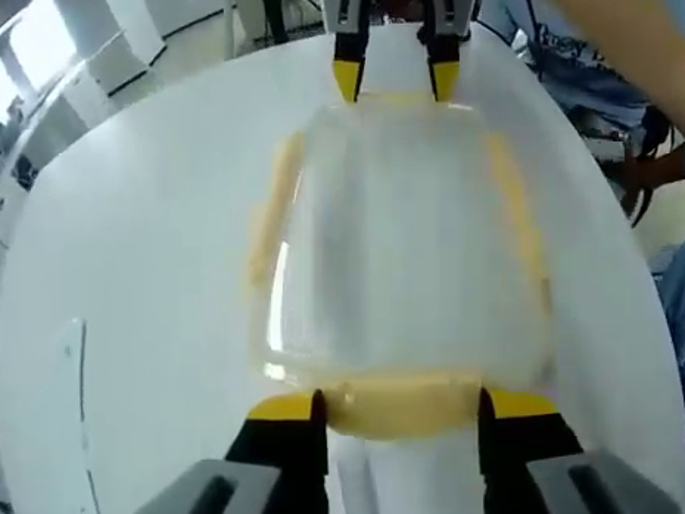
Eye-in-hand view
1. distance camera the spot at pixel column 277, row 240
a: 24.7 cm
b: 13.4 cm
a: 24.7 cm
2. Looking at this photo, what's the depth of the translucent storage box at pixel column 389, row 248?
a: 21.3 cm
b: 9.4 cm
c: 32.1 cm
d: 14.1 cm
a: 21.3 cm
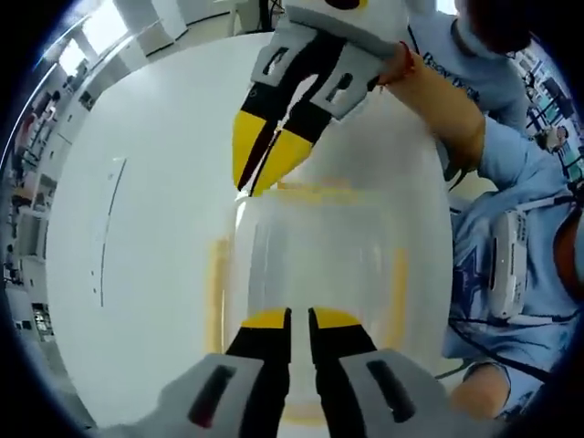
3. distance camera the white desk at pixel column 146, row 228
a: 47.7 cm
b: 21.9 cm
c: 103.8 cm
d: 225.9 cm
b: 21.9 cm
4. Looking at this photo, what's the depth of the spot at pixel column 381, row 94?
a: 46.9 cm
b: 27.4 cm
b: 27.4 cm
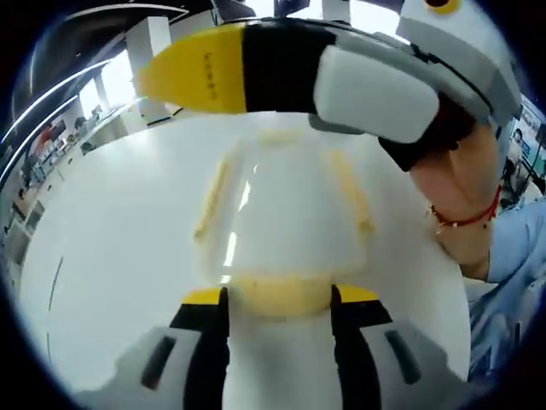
5. distance camera the storage box at pixel column 286, row 213
a: 9.1 cm
b: 16.9 cm
c: 4.9 cm
d: 31.5 cm
b: 16.9 cm
6. Looking at this photo, what's the depth of the spot at pixel column 352, row 145?
a: 54.8 cm
b: 118.9 cm
c: 25.3 cm
c: 25.3 cm
